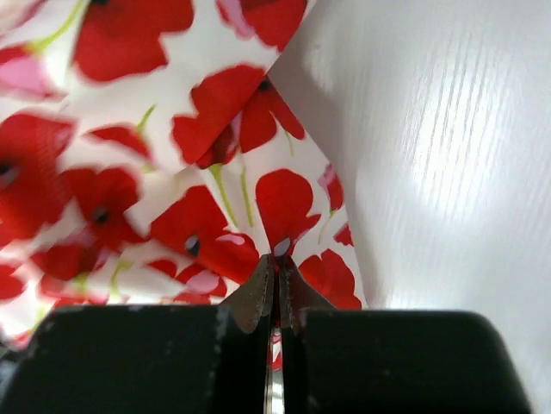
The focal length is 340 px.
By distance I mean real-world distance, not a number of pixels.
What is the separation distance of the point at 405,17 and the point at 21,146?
22.1cm

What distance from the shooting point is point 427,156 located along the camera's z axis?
19.0 centimetres

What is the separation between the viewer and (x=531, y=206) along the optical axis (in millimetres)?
186

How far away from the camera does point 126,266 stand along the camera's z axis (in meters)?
0.22

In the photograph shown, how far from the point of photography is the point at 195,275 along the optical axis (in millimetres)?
220

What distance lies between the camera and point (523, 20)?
0.507ft

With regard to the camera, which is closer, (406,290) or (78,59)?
(78,59)

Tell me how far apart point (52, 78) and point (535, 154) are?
0.843 feet

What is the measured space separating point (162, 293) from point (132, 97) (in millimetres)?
122

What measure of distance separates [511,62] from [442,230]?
96 mm

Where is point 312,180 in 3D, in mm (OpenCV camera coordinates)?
(18, -16, 190)

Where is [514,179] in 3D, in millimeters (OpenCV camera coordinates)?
(129, -16, 183)

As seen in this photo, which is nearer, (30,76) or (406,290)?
(30,76)

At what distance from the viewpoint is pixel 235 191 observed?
18.9cm

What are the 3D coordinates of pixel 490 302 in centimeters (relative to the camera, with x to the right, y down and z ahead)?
(13.8, 6.1, 21.7)

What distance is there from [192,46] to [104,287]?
0.16 metres

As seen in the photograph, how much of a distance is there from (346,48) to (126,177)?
0.15m

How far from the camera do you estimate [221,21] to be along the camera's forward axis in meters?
0.16

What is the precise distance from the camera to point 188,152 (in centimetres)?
18.7

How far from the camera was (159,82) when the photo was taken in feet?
0.57
